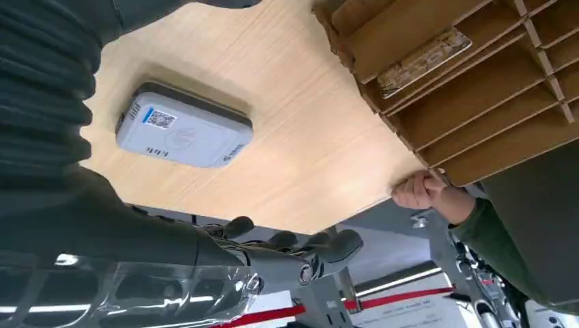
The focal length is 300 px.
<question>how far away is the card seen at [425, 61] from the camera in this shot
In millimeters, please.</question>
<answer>183 mm</answer>
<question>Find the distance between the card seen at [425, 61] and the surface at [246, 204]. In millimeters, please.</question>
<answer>413 mm</answer>
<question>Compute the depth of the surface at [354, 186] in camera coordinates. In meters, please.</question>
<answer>0.570 m</answer>
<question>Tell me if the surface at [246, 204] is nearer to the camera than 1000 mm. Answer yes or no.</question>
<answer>yes</answer>
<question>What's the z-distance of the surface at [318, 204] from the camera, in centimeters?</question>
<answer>61.2 cm</answer>
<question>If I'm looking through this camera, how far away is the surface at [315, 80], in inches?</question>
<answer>12.5 in</answer>
